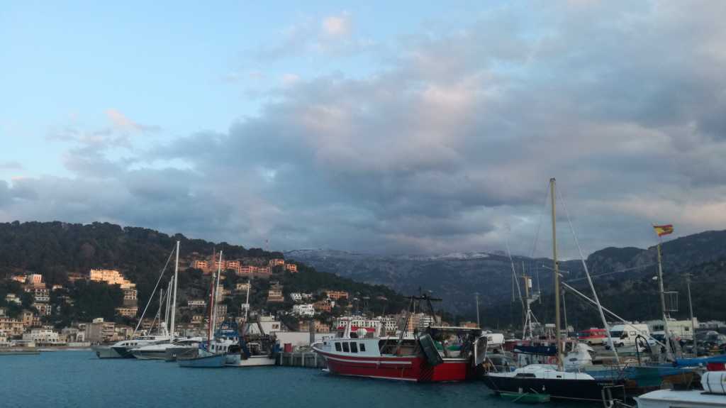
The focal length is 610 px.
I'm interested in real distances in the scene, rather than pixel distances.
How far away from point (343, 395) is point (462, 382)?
1186cm

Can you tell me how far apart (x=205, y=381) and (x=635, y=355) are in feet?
130

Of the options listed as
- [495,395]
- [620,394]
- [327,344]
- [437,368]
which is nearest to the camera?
[620,394]

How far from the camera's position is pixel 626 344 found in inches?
2677

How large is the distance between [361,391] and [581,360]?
1718cm

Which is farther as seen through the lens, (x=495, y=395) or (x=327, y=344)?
(x=327, y=344)

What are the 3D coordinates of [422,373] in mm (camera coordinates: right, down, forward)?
(5094, 14580, 52875)

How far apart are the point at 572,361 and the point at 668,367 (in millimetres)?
9863

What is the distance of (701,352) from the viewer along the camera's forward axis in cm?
5475

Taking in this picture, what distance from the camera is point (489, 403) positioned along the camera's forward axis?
4044cm

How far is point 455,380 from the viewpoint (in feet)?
176

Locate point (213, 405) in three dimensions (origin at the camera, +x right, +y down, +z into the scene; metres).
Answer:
(-10.57, 14.19, 43.31)

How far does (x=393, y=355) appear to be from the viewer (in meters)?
55.3

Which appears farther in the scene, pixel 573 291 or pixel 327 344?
pixel 327 344

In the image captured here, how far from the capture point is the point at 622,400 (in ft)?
116

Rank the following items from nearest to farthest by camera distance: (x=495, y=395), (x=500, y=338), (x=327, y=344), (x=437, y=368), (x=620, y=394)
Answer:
(x=620, y=394)
(x=495, y=395)
(x=437, y=368)
(x=327, y=344)
(x=500, y=338)

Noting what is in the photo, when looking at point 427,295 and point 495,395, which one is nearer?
point 495,395

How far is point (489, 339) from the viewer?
251 ft

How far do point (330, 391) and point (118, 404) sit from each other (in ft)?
52.7

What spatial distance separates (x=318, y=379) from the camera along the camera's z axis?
60062 millimetres

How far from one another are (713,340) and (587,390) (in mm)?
50398

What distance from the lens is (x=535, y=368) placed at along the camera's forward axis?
40219 mm

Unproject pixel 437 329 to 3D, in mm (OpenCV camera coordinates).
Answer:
(6405, 10849, 53125)
